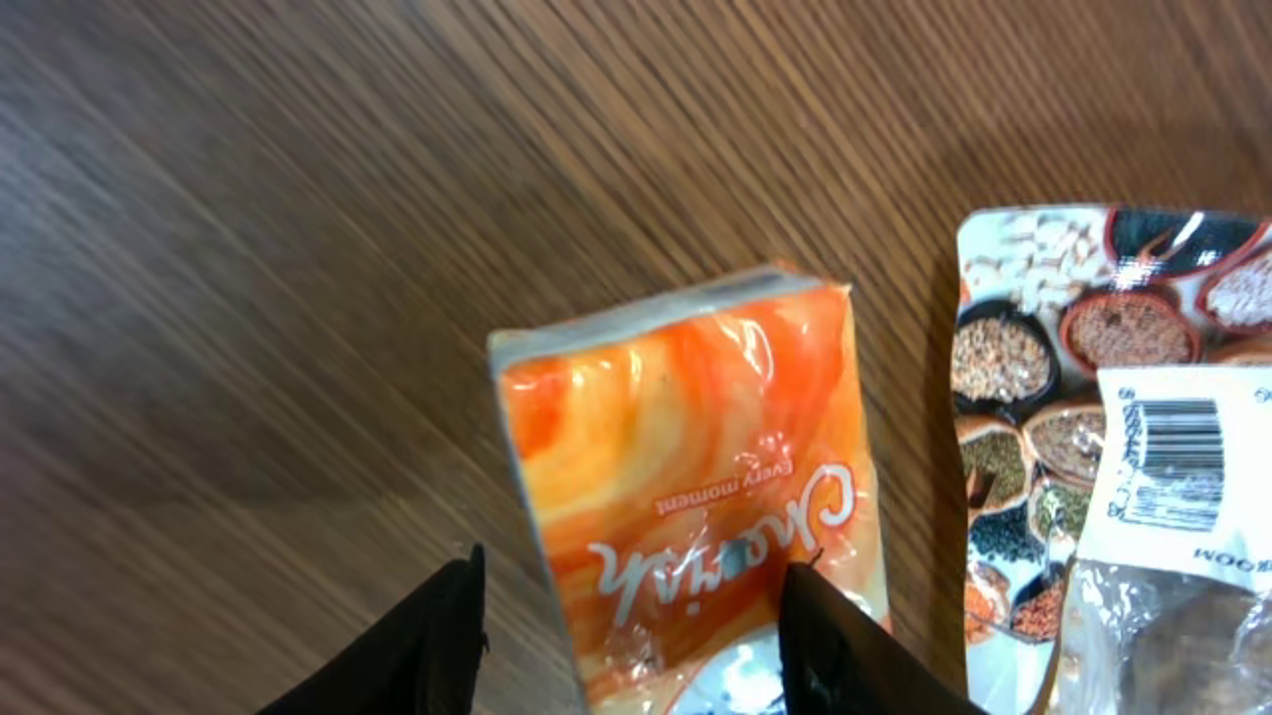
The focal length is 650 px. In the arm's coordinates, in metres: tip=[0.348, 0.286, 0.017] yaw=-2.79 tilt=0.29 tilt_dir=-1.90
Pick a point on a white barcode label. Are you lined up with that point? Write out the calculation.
White barcode label: at (1177, 519)
Spot straight below the gripper: (628, 591)
Error right in the image ≈ 0.094 m
Error up in the image ≈ 0.005 m
Image right, in the arm's axes = (cos(yaw), sin(yaw)) = (cos(-2.79), sin(-2.79)) = (-0.939, -0.344)
Image up, in the arm's axes = (-sin(yaw), cos(yaw)) = (0.344, -0.939)
Move = error right × image right + error up × image up = 0.094 × (-0.939, -0.344) + 0.005 × (0.344, -0.939) = (-0.087, -0.037) m
Target = tip + move = (0.348, 0.286) + (-0.087, -0.037) = (0.261, 0.249) m
Length of the move = √((-0.087)² + (-0.037)²) = 0.095 m
Lined up (within 0.02 m)? 0.095 ≥ 0.02, so no
